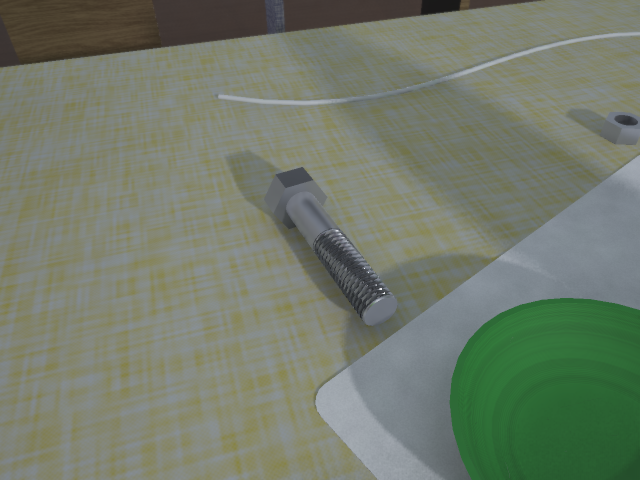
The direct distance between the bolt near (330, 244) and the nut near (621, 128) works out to 25.4 cm.
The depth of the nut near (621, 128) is 37.8 cm.
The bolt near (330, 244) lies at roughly 27.3 cm from the camera.
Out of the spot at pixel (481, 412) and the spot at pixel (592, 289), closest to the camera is the spot at pixel (481, 412).
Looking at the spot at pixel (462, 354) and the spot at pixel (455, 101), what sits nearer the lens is the spot at pixel (462, 354).
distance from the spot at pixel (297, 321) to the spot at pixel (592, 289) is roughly 15.9 cm
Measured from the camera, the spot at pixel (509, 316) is 22.8 cm away.
